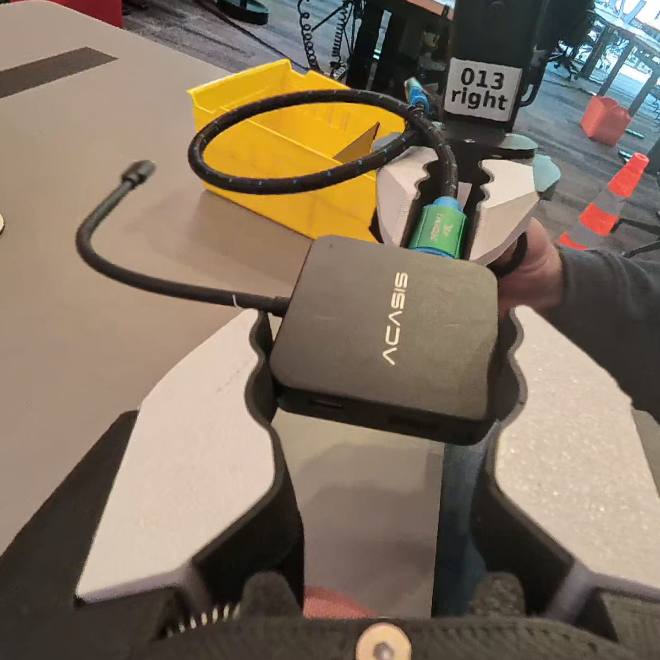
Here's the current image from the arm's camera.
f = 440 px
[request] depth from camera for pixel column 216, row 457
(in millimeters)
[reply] Approximately 80 mm.
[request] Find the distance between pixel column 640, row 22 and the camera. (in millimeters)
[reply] Approximately 4579 mm.
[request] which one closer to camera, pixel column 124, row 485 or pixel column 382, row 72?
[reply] Pixel column 124, row 485.
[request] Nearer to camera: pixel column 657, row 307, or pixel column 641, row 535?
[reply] Pixel column 641, row 535.
